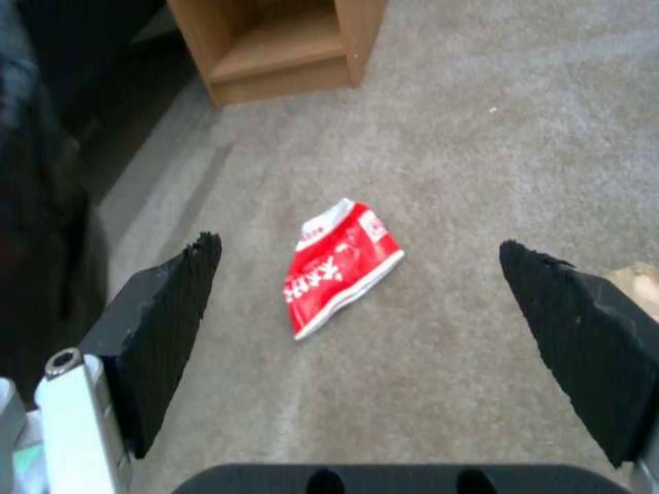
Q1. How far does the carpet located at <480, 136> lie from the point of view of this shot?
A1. 51.5 cm or so.

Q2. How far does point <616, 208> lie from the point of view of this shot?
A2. 38.7 cm or so.

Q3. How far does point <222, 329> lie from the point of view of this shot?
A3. 48.3 cm or so.

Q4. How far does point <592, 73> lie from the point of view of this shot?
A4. 50.8 cm or so.

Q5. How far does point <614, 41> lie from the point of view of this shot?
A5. 52.7 cm or so.

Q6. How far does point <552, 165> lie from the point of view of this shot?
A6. 44.5 cm or so.

